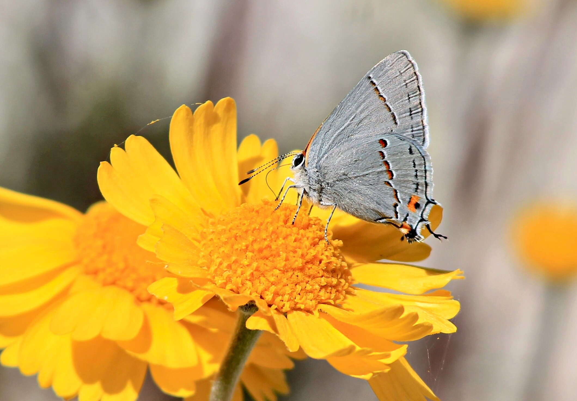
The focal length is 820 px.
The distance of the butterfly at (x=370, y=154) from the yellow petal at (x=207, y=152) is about 17 mm.
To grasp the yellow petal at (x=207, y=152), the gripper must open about 6 mm.
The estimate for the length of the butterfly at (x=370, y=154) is 21 mm.
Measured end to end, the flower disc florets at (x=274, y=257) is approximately 15 mm.
